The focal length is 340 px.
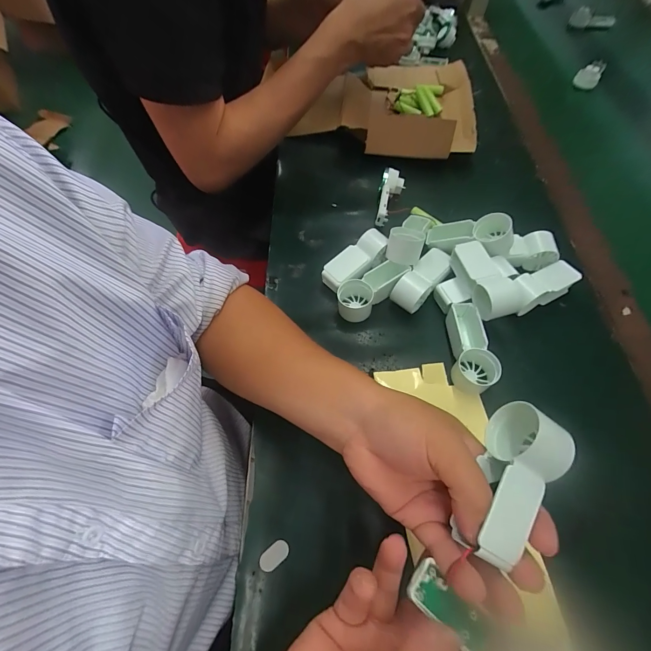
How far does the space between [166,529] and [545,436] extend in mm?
247

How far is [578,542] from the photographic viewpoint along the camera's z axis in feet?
1.083

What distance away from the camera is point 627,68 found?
868 mm

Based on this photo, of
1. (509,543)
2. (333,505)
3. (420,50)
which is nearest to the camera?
(509,543)

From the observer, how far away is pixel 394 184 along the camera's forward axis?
477 millimetres

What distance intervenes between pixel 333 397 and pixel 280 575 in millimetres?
162

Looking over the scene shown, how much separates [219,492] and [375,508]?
136mm

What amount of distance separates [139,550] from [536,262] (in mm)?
475

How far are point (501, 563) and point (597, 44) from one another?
1249mm

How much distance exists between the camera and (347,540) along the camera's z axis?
289mm

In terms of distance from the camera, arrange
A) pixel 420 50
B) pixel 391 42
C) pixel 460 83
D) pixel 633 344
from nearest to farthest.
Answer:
pixel 633 344, pixel 391 42, pixel 460 83, pixel 420 50

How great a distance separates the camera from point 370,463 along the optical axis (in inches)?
8.76

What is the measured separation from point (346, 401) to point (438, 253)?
0.251 m

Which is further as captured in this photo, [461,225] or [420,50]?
[420,50]

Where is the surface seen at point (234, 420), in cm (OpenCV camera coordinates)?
(-12.9, 13.6, 48.5)

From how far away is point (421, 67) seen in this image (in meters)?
0.651

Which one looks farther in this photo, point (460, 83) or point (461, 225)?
point (460, 83)

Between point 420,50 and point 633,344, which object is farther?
point 420,50

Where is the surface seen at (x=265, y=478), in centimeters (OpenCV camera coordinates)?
(-5.6, 14.3, 31.9)

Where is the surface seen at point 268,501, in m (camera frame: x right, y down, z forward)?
(-0.052, 0.160, 0.309)

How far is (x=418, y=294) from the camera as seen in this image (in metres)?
0.371

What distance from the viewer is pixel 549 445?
0.654 feet

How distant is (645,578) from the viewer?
301 mm
